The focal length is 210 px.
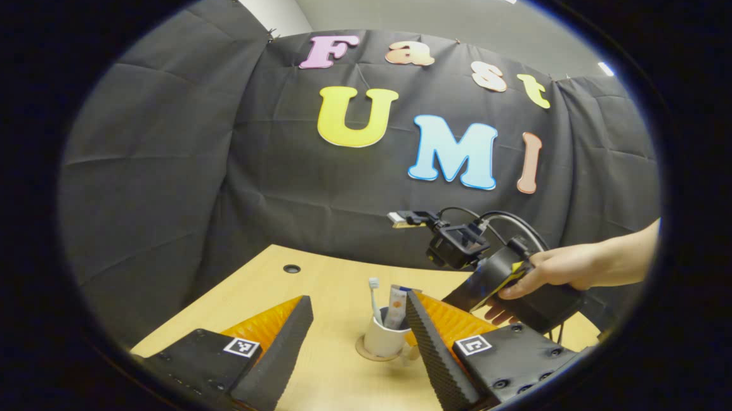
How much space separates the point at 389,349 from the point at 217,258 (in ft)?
3.46

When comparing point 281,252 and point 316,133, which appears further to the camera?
point 316,133

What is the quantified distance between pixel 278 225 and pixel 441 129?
2.934 ft

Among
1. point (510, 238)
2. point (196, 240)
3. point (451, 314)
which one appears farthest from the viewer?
point (510, 238)

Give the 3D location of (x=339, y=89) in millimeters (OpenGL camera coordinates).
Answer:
(-122, 636, -825)

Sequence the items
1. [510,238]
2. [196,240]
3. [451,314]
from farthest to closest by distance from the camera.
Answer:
[510,238], [196,240], [451,314]

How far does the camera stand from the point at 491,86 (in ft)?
2.53

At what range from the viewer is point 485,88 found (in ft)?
2.53

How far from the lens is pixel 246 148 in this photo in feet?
2.80

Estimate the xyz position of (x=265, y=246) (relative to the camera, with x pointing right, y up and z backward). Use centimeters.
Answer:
(-48.7, -22.9, -88.2)

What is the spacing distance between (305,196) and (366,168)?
0.30 m

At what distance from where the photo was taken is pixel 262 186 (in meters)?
0.86

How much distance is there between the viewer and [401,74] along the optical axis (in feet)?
2.66

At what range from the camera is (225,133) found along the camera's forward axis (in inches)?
31.64

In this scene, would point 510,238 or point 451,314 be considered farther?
point 510,238

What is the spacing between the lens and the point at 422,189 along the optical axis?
2.727 ft

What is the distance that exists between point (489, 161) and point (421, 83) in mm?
538

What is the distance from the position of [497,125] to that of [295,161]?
39.40 inches

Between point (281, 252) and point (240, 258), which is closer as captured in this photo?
point (281, 252)

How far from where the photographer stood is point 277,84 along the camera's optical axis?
0.84 metres

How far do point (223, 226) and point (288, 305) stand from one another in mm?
1045

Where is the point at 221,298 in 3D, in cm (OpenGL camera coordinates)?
(-35.9, -26.7, -35.9)

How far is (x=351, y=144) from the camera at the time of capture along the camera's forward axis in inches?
32.94
